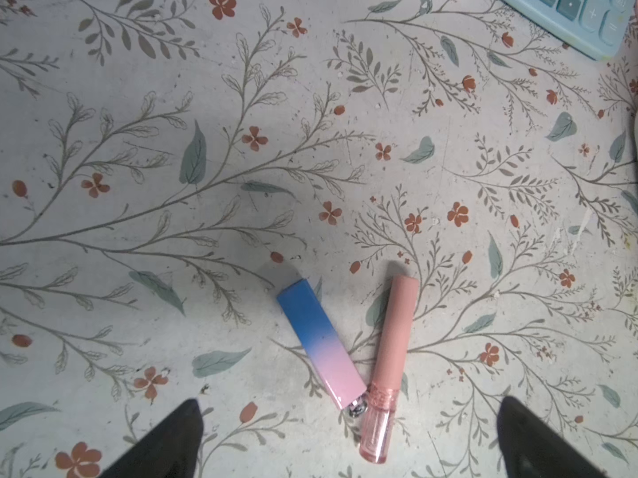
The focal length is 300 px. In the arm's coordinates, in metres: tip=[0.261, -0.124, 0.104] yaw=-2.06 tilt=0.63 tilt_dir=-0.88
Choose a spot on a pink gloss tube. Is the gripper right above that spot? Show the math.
Pink gloss tube: pixel (384, 389)
Spot straight below the gripper: (313, 357)
Offset right in the image ≈ 0.044 m
Offset up in the image ≈ -0.022 m
Image right, in the arm's axes = (cos(yaw), sin(yaw)) = (cos(-2.06), sin(-2.06)) = (-0.470, -0.883)
Image up, in the arm's axes = (-sin(yaw), cos(yaw)) = (0.883, -0.470)
Move = offset right × image right + offset up × image up = 0.044 × (-0.470, -0.883) + (-0.022) × (0.883, -0.470) = (-0.040, -0.029) m
Target = tip + move = (0.261, -0.124) + (-0.040, -0.029) = (0.221, -0.153) m
Length of the move = √((-0.040)² + (-0.029)²) = 0.049 m
Lined up (within 0.02 m)? 0.049 ≥ 0.02, so no
